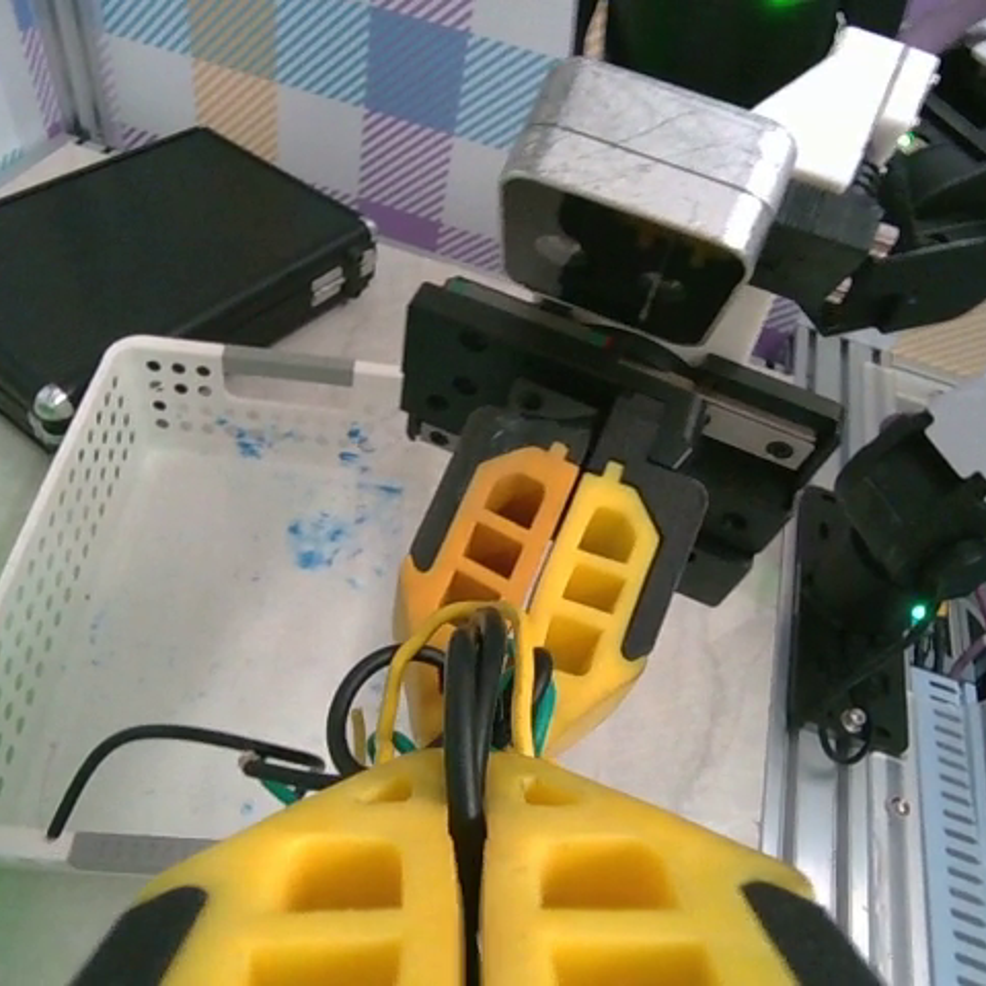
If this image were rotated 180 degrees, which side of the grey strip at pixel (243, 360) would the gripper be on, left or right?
left
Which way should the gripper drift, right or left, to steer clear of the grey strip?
right
